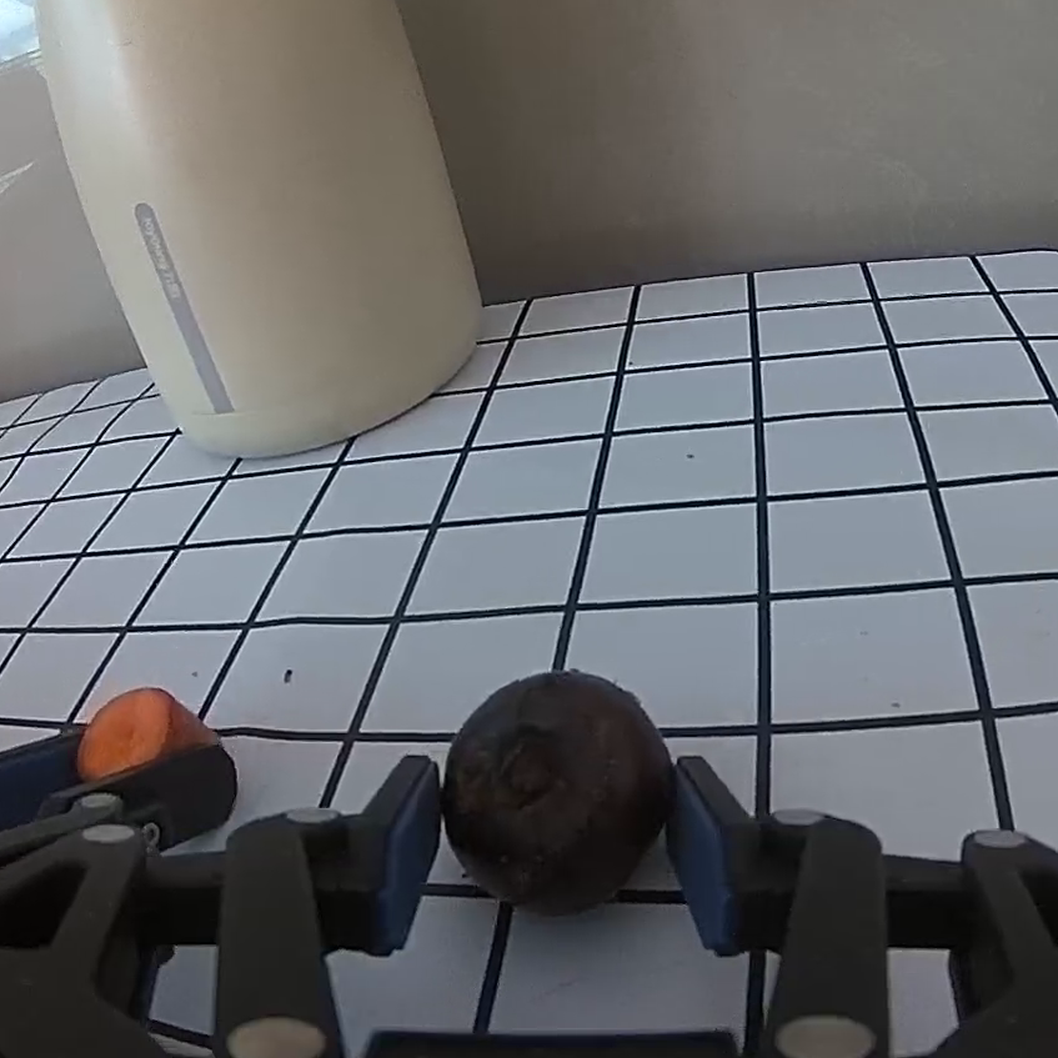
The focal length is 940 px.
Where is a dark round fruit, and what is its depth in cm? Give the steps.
Location: (560, 771)
Edge pixels: (486, 887), (622, 691)
Size in the image = √((622 - 486)² + (887 - 691)²) = 239 px
Physical size ≈ 3.6 cm
Distance from the camera = focal length × physical size / size in the image = 940 × 3.6 / 239 = 14.2 cm
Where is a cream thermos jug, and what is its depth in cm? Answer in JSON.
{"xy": [247, 134], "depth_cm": 25.4}
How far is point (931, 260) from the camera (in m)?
0.343
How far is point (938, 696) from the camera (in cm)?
18.0
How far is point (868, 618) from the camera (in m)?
0.202
